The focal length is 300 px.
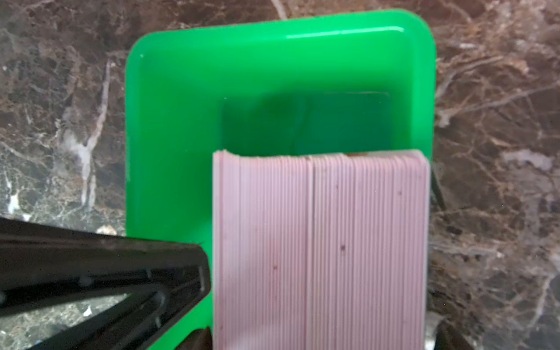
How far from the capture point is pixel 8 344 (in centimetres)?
19.9

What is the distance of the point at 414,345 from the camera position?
68mm

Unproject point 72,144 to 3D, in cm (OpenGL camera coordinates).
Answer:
(-10.8, 1.5, -17.6)

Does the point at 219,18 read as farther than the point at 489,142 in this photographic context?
Yes

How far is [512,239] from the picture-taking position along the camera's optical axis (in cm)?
9.9

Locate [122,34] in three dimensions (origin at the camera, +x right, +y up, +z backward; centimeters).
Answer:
(-7.7, 6.6, -16.1)

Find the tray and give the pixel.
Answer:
[173,104]

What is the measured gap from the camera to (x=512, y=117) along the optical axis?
9.8 centimetres

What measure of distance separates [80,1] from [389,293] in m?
0.197

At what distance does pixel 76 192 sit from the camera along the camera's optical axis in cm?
17.5

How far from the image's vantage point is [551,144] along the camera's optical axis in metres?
0.094

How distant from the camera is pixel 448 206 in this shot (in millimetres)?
107

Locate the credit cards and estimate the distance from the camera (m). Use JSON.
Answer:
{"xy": [320, 290], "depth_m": 0.075}

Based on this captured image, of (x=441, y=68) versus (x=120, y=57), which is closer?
(x=441, y=68)

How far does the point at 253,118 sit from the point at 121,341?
0.276 feet

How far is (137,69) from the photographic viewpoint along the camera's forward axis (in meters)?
0.104

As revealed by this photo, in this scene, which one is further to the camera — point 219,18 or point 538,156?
point 219,18

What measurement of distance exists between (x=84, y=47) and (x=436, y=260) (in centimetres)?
19.5

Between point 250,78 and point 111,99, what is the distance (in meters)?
0.088
